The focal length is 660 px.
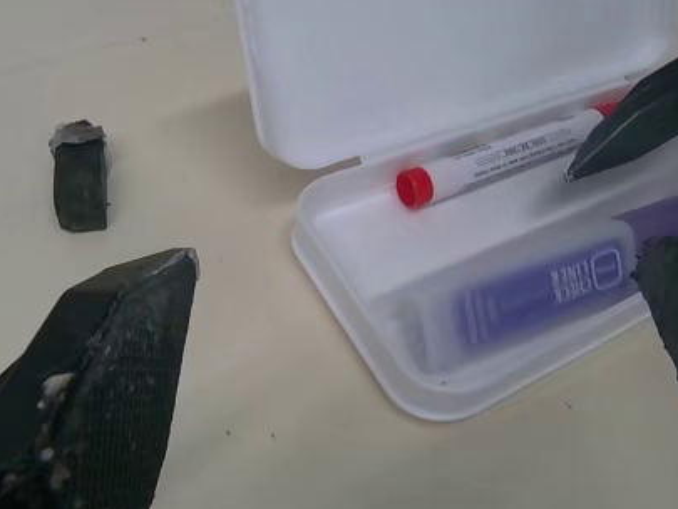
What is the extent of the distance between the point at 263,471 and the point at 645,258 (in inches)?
4.39

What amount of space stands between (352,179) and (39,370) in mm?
171

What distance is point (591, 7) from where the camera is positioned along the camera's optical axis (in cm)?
25.9

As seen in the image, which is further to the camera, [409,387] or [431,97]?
[431,97]

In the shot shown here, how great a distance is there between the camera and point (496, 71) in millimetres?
247

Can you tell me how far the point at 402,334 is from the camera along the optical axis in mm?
202

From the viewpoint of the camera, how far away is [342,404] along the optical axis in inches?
7.34

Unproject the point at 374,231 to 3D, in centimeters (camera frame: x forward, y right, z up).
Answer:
(22.6, 1.2, 0.8)

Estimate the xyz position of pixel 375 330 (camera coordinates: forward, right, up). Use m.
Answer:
(0.193, 0.011, -0.022)

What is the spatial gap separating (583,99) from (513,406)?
139 mm

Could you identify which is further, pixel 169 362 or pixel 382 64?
pixel 382 64

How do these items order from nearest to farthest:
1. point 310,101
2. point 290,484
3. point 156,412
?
point 156,412 < point 290,484 < point 310,101

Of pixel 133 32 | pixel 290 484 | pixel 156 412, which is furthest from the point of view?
pixel 133 32

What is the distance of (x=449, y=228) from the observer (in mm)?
230

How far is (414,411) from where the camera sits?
18.6cm

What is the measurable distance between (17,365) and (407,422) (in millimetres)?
131

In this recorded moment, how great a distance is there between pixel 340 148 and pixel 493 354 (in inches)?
3.35

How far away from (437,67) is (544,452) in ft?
0.441

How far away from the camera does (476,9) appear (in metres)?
0.233

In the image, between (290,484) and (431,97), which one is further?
(431,97)

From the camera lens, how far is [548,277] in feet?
0.662

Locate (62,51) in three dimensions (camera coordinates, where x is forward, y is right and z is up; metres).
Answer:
(0.281, -0.118, 0.087)

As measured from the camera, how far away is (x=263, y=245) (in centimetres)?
22.0
